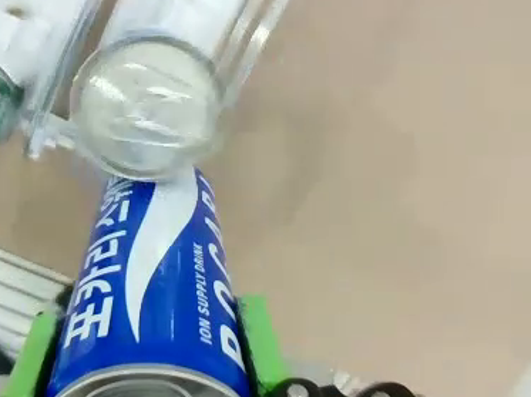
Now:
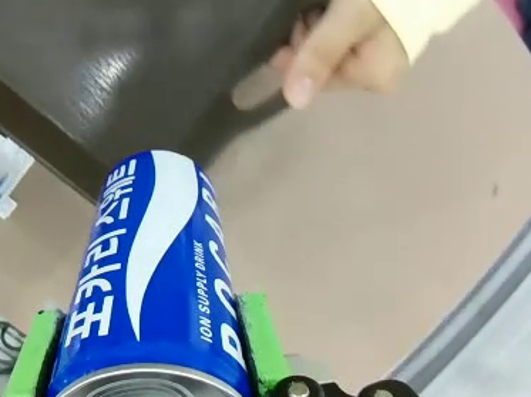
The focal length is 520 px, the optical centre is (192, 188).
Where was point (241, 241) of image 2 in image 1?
[476, 146]
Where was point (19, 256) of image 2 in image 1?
hidden
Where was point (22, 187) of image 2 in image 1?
hidden
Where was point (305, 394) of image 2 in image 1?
on the gripper
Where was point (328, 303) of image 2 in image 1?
out of view
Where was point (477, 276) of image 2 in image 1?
out of view
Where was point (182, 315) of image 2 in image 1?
on the gripper
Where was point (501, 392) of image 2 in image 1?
out of view
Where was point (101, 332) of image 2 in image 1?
on the gripper
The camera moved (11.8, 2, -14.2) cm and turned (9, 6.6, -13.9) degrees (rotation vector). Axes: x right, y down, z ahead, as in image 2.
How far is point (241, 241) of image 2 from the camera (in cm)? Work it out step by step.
In image 1: (476, 146)
Lens distortion: too large to triangulate
Depth by eye ~ 50.8 cm
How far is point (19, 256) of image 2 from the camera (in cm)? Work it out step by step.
In image 1: hidden, so can't triangulate
Depth by eye ~ 49.1 cm
